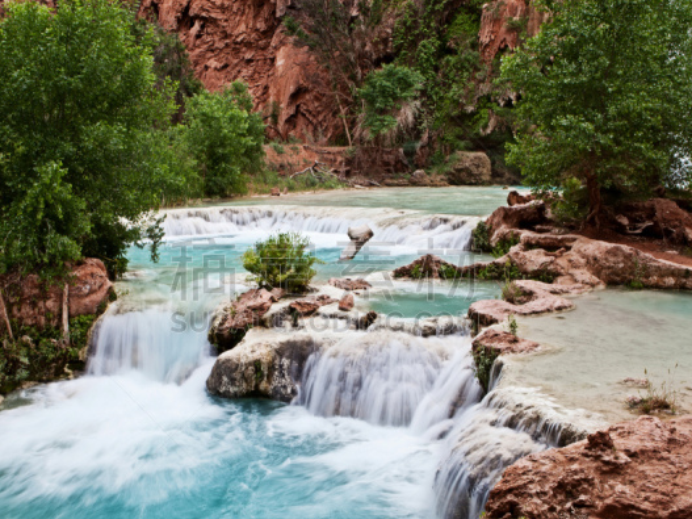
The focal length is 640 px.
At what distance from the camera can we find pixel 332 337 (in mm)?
8795

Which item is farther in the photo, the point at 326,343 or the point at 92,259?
the point at 92,259

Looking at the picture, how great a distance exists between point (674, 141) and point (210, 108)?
61.2 feet

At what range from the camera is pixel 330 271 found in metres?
13.6

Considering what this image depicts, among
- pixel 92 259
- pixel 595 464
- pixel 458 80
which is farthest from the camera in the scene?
pixel 458 80

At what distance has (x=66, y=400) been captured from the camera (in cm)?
862

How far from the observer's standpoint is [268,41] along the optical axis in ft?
154

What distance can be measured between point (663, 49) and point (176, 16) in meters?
41.0

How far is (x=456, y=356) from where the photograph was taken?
26.6 ft

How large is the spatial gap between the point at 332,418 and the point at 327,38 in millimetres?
35936

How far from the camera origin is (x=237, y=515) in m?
5.98

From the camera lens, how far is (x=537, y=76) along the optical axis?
13476mm

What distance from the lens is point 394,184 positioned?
35523 mm

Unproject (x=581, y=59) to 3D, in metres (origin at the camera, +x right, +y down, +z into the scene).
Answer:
(4.62, -3.92, 12.98)

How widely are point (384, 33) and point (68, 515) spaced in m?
39.0

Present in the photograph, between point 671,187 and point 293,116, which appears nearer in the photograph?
point 671,187

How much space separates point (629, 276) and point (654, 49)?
4.64 m

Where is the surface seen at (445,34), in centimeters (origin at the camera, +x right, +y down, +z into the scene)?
(614, -1385, 4053)

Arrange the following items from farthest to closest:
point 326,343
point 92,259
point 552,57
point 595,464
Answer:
point 552,57
point 92,259
point 326,343
point 595,464

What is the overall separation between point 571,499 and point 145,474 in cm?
472

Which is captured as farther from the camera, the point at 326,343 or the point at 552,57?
the point at 552,57

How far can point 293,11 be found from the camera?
4272 centimetres

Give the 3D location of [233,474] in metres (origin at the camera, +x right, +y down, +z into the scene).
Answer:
(-1.22, 2.32, 6.77)
